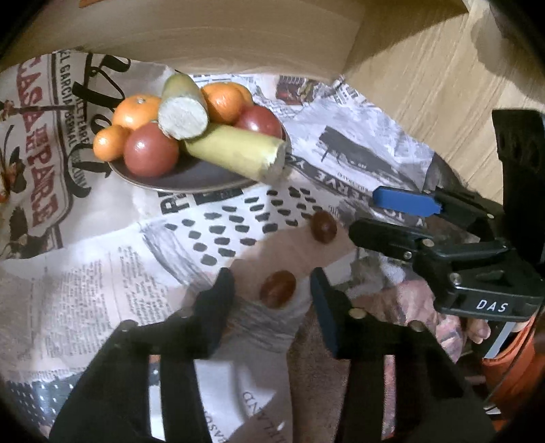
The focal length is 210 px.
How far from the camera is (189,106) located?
114 mm

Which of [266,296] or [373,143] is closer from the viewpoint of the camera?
[266,296]

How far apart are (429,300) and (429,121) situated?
28.9 centimetres

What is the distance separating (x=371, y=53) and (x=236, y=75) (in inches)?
10.72

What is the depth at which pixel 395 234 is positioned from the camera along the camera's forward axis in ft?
0.326

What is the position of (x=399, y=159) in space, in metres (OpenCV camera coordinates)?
(0.228, -0.108, 0.316)

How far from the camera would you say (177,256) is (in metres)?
0.128

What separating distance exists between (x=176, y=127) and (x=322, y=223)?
0.124 m

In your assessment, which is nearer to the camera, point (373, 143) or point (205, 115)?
point (205, 115)

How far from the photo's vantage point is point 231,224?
153 millimetres

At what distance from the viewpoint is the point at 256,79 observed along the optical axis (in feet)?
1.045

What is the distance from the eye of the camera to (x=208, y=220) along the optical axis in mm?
151

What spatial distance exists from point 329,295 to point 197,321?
0.191ft

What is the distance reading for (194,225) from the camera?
0.146 meters

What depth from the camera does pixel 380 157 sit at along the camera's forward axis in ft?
0.915

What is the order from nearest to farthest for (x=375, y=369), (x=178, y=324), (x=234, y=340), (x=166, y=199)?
(x=375, y=369)
(x=178, y=324)
(x=234, y=340)
(x=166, y=199)

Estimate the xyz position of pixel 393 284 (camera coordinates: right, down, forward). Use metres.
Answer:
(0.096, 0.051, 0.139)

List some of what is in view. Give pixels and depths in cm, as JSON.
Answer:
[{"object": "newspaper-covered tabletop", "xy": [102, 259], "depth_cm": 11.0}, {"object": "small brown fruit", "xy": [278, 289], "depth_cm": 11.5}, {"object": "fruit bowl", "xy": [191, 177], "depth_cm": 15.9}]
